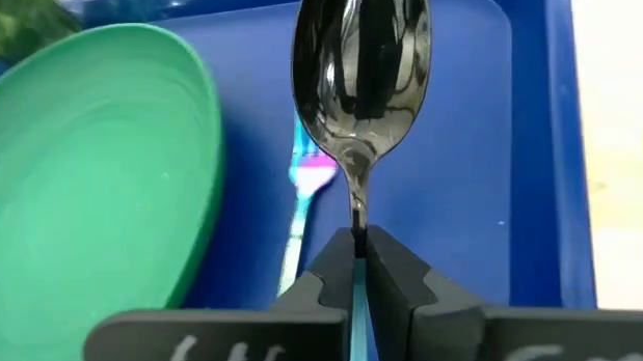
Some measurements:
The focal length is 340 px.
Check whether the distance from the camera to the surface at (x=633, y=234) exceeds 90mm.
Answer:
Yes
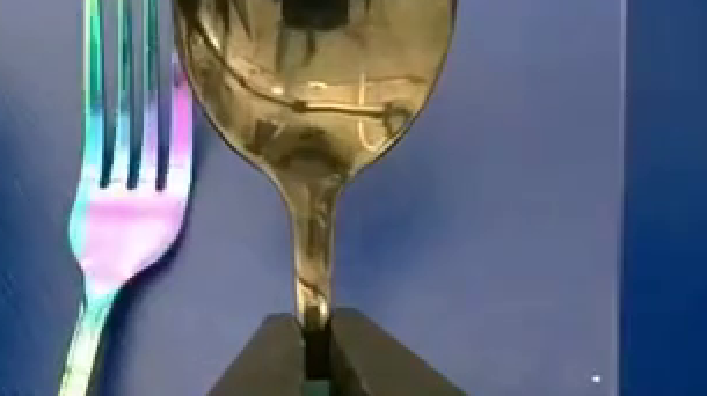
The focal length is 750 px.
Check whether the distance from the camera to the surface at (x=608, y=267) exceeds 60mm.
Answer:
Yes
